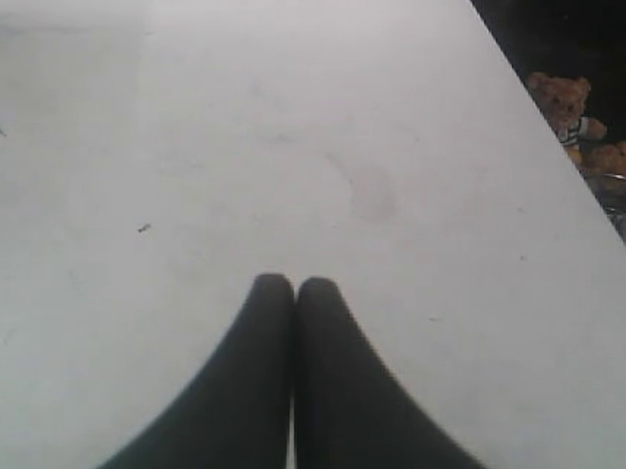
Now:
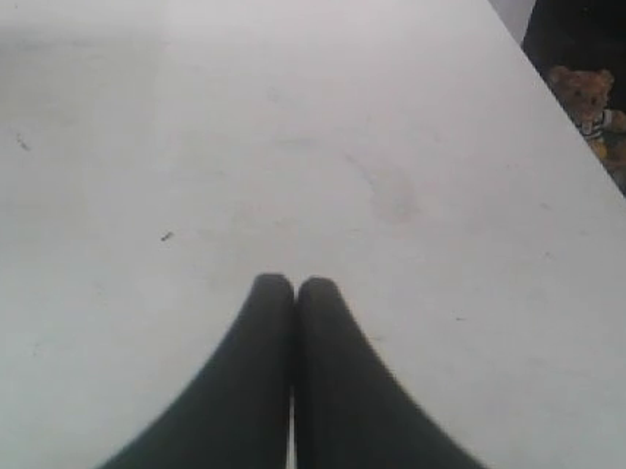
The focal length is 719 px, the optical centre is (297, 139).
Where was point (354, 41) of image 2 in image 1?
[339, 40]
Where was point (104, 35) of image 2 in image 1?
[87, 23]
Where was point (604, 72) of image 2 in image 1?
[582, 80]
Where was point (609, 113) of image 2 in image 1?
[585, 120]
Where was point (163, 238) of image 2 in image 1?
[140, 230]
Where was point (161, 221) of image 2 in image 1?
[139, 213]
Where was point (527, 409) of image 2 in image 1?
[498, 412]
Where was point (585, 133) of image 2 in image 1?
[562, 140]
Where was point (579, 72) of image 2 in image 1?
[557, 79]
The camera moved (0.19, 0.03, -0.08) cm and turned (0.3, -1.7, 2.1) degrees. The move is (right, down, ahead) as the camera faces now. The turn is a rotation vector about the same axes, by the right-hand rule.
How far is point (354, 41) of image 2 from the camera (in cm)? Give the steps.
In image 1: (339, 40)
Lens distortion: small
Without the rotation = (339, 40) rotated by (-0.3, 1.7, -2.1) degrees = (357, 42)
Parallax in x = 357 − 354 = 3 px, too small to triangulate
Estimated depth ≈ 53.8 cm
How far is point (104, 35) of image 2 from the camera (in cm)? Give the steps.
In image 1: (87, 23)
Lens distortion: small
Without the rotation = (87, 23) rotated by (-0.3, 1.7, -2.1) degrees = (106, 35)
Parallax in x = 106 − 104 = 2 px, too small to triangulate
Estimated depth ≈ 49.6 cm
